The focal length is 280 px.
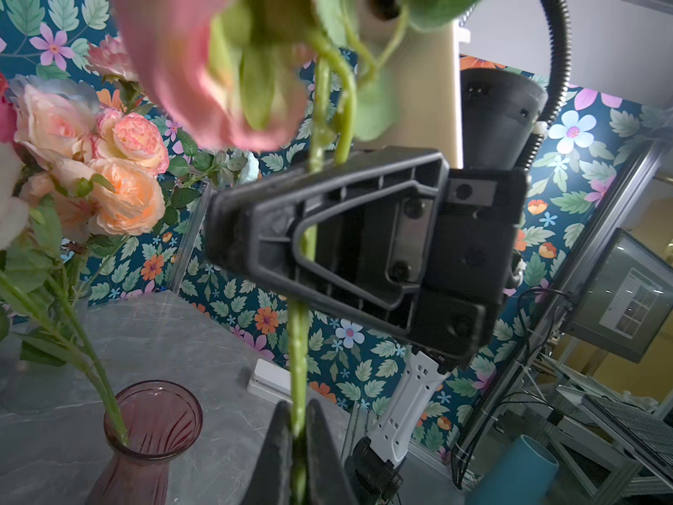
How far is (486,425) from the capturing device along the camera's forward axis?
2.584 feet

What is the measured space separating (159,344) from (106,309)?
7.07 inches

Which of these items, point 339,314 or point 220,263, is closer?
point 220,263

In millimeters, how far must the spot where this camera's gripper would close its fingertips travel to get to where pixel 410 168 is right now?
91

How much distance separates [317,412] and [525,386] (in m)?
0.877

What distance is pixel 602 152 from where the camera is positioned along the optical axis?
734mm

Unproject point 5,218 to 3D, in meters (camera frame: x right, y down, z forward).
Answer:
(-0.179, -0.018, 0.131)

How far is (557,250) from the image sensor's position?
2.515ft

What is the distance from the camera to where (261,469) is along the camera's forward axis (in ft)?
0.208

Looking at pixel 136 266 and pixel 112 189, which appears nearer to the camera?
pixel 112 189

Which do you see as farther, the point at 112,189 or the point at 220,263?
the point at 112,189

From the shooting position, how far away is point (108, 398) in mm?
243

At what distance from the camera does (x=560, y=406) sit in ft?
2.420

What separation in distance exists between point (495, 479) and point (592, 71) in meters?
0.925

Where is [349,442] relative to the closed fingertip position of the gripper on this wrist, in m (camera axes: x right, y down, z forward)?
(0.040, 0.406, 0.636)

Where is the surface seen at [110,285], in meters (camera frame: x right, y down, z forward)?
(-0.646, 0.088, 0.730)

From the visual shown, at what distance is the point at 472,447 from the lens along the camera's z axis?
792 millimetres

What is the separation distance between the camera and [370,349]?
88.8cm

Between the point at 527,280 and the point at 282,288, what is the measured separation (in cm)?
86.8

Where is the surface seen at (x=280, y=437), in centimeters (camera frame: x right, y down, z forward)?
(-1.5, 4.6, 7.4)

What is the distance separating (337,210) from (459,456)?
94.8cm

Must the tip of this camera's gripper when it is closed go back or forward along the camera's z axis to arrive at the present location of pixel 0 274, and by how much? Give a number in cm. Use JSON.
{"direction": "forward", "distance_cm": 6.9}

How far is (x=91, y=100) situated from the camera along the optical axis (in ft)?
0.911

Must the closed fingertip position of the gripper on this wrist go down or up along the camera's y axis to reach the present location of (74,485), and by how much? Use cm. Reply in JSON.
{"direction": "down", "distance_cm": 26.3}

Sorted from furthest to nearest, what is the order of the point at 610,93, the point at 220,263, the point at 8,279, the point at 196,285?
the point at 196,285 → the point at 610,93 → the point at 8,279 → the point at 220,263

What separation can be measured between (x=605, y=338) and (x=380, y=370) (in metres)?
0.519

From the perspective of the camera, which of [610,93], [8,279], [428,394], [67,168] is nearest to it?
[8,279]
